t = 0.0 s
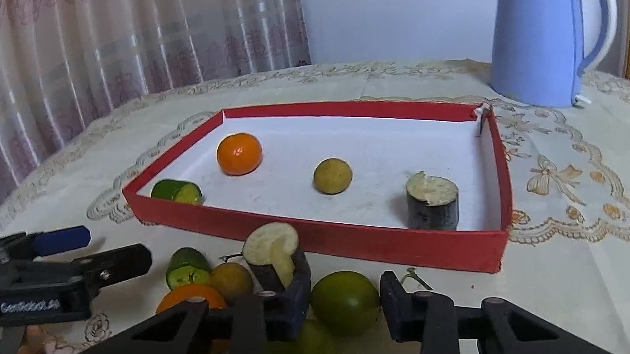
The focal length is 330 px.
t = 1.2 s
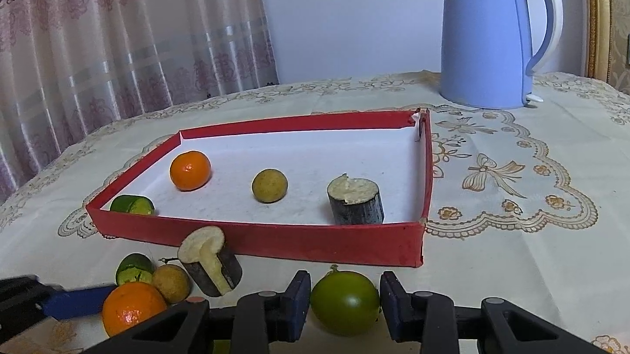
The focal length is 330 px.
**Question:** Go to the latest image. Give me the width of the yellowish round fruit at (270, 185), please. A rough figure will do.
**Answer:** 0.03 m

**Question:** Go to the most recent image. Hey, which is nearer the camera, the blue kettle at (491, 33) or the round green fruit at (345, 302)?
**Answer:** The round green fruit.

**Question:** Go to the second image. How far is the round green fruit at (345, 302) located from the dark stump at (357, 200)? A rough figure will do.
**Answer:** It comes to 0.09 m.

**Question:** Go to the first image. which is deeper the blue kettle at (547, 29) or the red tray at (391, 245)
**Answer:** That's the blue kettle.

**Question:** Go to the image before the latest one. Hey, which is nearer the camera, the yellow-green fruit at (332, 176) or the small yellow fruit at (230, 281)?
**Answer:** Should be the small yellow fruit.

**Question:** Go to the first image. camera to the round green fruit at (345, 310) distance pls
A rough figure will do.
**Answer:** Close to 0.13 m.

